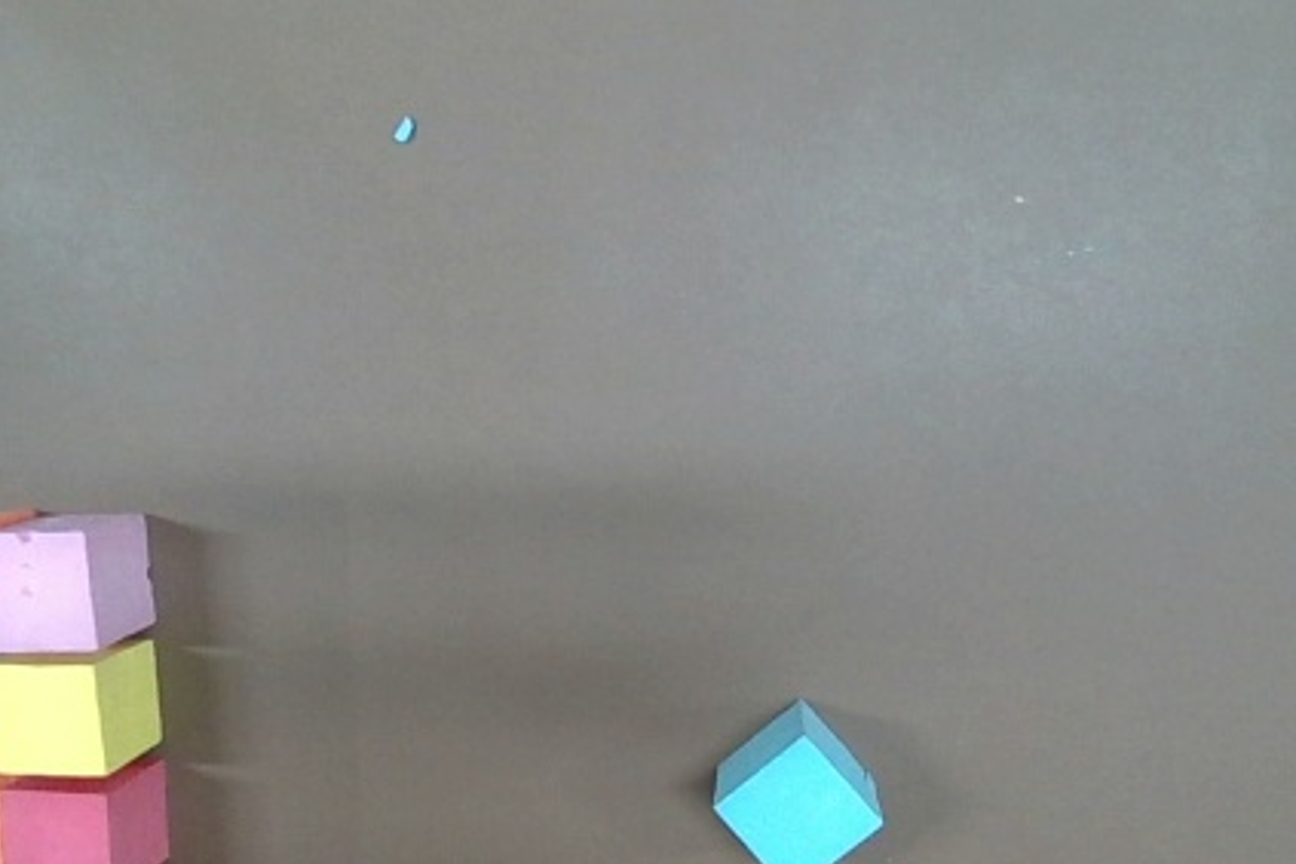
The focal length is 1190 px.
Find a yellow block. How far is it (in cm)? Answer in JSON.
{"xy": [65, 712], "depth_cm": 60.0}
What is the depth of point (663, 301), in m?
0.597
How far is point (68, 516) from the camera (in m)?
0.641
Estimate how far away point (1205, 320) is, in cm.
57.2
